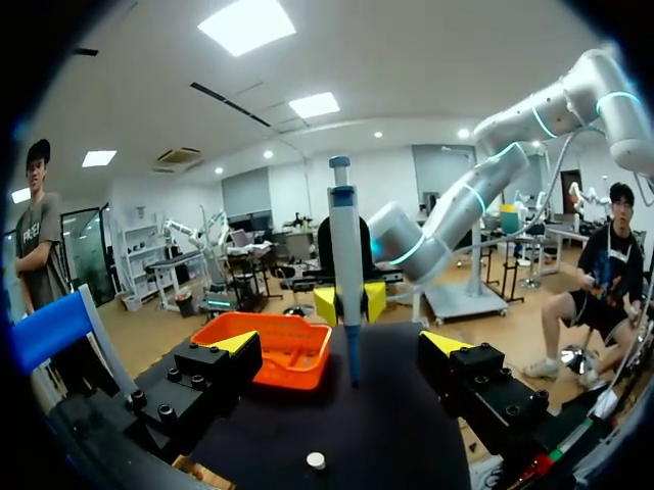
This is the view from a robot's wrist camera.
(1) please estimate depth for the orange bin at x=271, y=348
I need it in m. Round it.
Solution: 0.48 m or so.
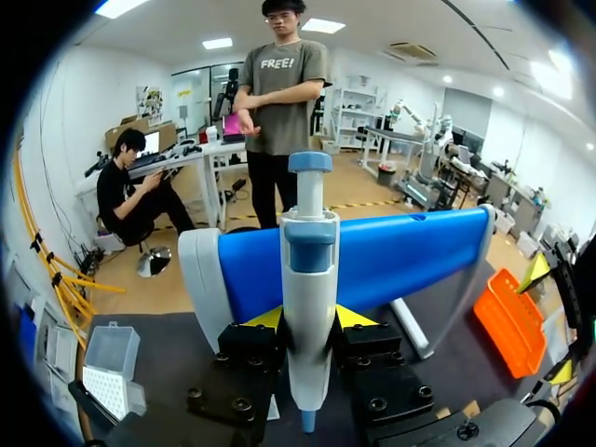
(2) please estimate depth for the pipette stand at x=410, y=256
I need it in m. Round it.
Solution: 0.12 m or so.
